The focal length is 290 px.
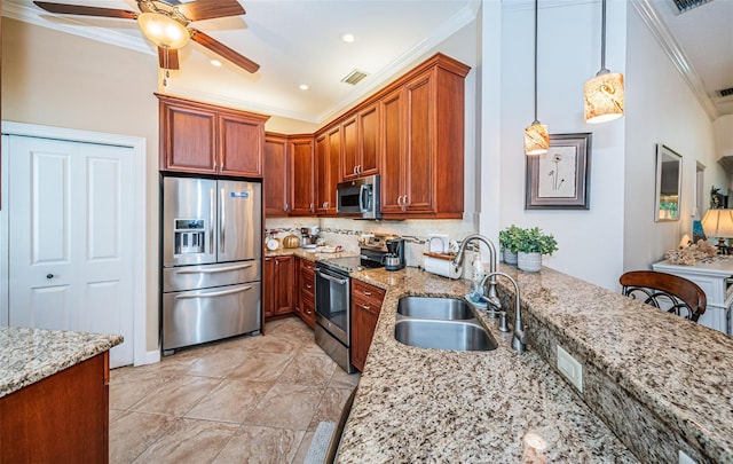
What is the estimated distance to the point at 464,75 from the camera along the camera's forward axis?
2.35 meters

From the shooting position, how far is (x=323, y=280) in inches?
120

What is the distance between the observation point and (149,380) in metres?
2.51

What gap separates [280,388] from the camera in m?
2.42

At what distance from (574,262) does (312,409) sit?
2403 millimetres

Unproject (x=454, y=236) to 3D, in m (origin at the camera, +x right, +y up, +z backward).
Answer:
(0.79, -0.04, -2.56)

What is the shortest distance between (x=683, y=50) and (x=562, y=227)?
2.85 m

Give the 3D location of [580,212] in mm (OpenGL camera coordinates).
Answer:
(1743, 159, -2326)

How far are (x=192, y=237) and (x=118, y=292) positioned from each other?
798 millimetres

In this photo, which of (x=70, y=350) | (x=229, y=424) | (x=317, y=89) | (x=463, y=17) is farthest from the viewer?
(x=317, y=89)

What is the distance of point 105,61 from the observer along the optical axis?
2.60 meters

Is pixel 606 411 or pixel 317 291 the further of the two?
pixel 317 291

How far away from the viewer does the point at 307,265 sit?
12.1 ft

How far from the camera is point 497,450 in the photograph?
0.63m

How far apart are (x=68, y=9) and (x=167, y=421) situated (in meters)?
2.82

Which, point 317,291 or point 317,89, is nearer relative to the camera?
point 317,291

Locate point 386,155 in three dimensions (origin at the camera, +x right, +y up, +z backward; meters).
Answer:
(0.19, 0.72, -2.68)

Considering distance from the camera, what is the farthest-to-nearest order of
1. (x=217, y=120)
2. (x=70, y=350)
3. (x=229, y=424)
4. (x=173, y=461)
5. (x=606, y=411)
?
(x=217, y=120)
(x=229, y=424)
(x=173, y=461)
(x=70, y=350)
(x=606, y=411)

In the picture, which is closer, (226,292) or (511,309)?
(511,309)

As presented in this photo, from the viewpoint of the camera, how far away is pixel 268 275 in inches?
150

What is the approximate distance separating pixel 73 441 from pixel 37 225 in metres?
2.24

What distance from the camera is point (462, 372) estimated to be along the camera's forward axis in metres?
0.96

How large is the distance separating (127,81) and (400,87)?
2.56 meters
